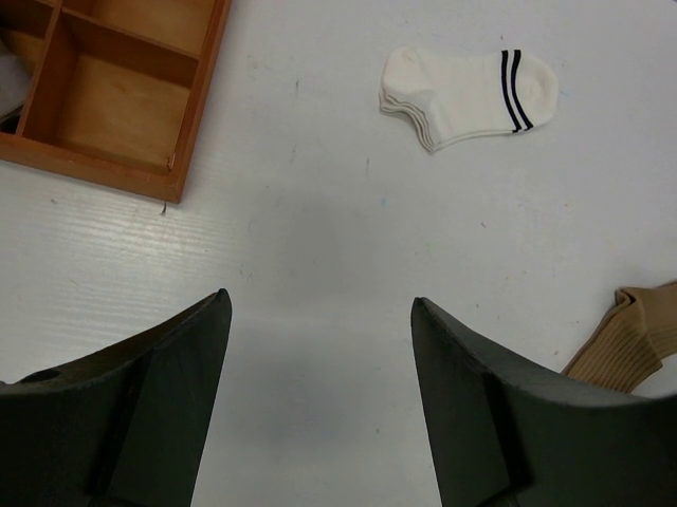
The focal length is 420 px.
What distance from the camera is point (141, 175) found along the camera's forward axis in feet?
0.838

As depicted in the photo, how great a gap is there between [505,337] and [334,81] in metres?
0.277

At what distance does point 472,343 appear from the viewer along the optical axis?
99 mm

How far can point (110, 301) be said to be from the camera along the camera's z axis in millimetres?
282

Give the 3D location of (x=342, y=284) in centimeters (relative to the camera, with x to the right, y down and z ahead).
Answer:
(0.4, 2.3, 33.8)

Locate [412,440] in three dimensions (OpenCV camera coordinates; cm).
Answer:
(6.3, 15.6, 34.8)

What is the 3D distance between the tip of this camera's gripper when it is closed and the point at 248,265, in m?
0.176

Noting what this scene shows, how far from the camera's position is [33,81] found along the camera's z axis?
9.42 inches

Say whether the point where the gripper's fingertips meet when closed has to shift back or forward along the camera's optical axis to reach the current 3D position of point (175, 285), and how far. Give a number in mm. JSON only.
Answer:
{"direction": "forward", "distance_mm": 147}

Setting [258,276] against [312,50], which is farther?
[312,50]

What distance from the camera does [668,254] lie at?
0.468 m

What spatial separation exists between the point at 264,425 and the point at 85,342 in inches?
5.46

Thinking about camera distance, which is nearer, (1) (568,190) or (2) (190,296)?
(2) (190,296)

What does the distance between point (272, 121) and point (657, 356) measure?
1.530 feet

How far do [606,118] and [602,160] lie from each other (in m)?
0.049

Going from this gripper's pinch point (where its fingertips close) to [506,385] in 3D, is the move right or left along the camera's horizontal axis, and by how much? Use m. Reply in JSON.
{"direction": "right", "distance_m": 0.036}

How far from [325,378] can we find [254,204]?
0.484 feet

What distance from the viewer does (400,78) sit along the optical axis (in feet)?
1.189

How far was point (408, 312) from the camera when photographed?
355 mm

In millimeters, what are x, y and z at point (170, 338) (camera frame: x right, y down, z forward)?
(-40, 20, 100)

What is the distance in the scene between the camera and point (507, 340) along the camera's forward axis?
387 mm

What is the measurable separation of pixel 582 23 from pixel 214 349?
0.527 meters

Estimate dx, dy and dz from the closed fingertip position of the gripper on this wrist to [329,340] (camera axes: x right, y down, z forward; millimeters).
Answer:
(0, 50, 182)

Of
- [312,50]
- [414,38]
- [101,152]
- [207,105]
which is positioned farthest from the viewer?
[414,38]

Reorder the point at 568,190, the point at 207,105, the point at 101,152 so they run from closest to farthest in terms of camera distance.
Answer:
the point at 101,152 → the point at 207,105 → the point at 568,190

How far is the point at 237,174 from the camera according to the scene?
31.6 cm

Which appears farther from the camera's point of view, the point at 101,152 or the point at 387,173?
the point at 387,173
